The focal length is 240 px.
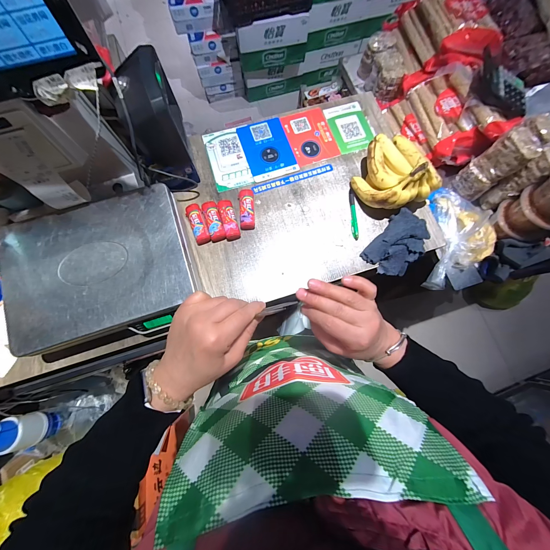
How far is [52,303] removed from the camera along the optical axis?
44.5cm

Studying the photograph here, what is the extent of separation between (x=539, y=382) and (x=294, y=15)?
2.35 metres

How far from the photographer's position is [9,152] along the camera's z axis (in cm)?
36.8

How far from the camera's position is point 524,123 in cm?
54.8

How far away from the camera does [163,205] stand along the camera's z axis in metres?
0.49

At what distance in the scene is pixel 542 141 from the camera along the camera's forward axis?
1.723ft

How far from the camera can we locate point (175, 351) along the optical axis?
0.26 metres

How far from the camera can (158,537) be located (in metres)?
0.15

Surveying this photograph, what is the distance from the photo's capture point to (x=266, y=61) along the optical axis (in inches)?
57.99

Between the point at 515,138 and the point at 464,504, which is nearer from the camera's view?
the point at 464,504

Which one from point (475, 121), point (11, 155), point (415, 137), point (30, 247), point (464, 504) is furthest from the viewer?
point (415, 137)

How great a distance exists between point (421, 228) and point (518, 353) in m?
1.56

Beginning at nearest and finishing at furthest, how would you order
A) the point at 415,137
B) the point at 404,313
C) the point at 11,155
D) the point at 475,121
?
the point at 11,155 → the point at 475,121 → the point at 415,137 → the point at 404,313

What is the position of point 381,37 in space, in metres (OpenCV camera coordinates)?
(0.301, -0.672, 0.677)

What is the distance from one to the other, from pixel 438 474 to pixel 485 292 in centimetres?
170.7

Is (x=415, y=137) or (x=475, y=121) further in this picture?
(x=415, y=137)

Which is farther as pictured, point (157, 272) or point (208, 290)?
point (208, 290)

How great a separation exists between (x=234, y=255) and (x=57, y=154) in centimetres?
35.2

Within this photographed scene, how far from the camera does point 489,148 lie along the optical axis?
0.57 m

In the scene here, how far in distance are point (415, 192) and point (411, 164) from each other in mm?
85

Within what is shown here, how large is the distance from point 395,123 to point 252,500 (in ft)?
2.87

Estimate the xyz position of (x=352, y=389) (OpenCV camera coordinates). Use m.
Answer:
(0.078, 0.115, 0.241)

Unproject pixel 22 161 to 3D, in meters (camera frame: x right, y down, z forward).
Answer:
(-0.399, -0.180, 0.379)
